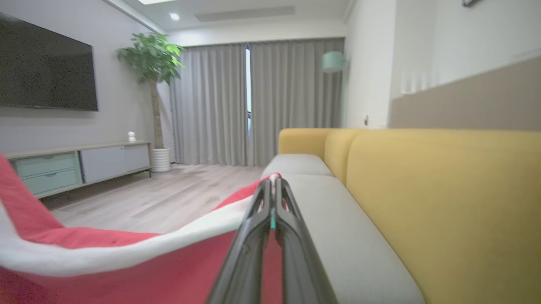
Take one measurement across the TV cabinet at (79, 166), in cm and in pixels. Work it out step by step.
True size ≈ 37.3 cm
Opposite edges: (77, 146), (81, 186)
Apparent size = sqrt((81 - 77)^2 + (186 - 146)^2) = 40 px
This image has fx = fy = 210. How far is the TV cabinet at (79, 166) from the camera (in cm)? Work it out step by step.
Depth = focal length * true size / apparent size = 210 * 37.3 / 40 = 195.8 cm
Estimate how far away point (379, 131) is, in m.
1.102
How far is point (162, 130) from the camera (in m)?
3.423
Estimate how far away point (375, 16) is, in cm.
177.6
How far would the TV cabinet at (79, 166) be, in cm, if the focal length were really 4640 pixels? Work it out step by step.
Depth = focal length * true size / apparent size = 4640 * 37.3 / 40 = 4326.8 cm
